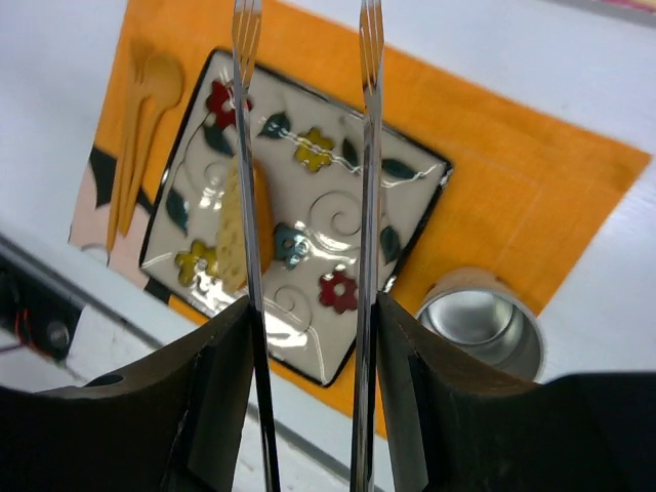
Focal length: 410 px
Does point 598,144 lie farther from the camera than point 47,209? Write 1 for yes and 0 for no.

0

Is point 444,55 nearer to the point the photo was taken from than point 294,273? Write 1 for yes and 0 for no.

1

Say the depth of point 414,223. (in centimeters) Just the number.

30.0

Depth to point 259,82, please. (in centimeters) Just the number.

30.9

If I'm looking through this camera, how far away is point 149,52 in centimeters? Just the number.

33.6

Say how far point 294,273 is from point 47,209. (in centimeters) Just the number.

27.8

